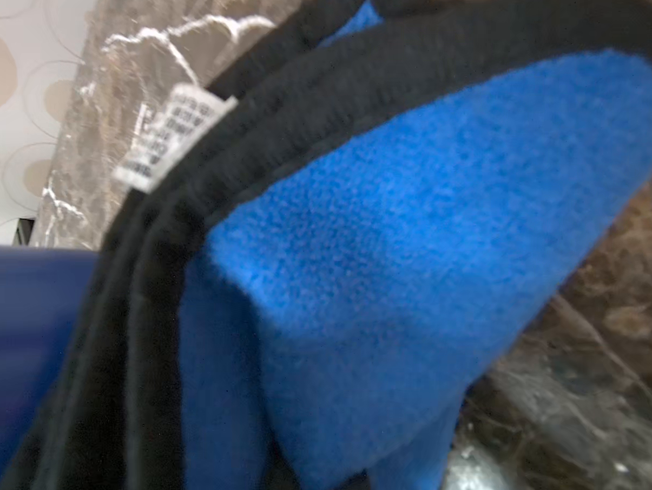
Between the surface at (62, 134) and the surface at (265, 485), what's closest to the camera?
Answer: surface at (265, 485)
Next, the distance between the surface at (310, 420) and the surface at (62, 134). Measure in cm.
Answer: 51.7
Find the real distance, not the image one, between the surface at (265, 485) and the surface at (59, 38). Measure in cm.
Answer: 59.1
Can you tell how far the surface at (310, 420) is from the camera (cm)?
Answer: 7.0
Let me know whether the surface at (59, 38) is farther from the camera than 100 centimetres. Yes or no?
Answer: no
Looking from the camera, how much further away is the surface at (162, 1) than the surface at (619, 440) (cm)?
Answer: 19.4
What's the depth of the surface at (585, 346) in this frame (cm)?
Answer: 9.9
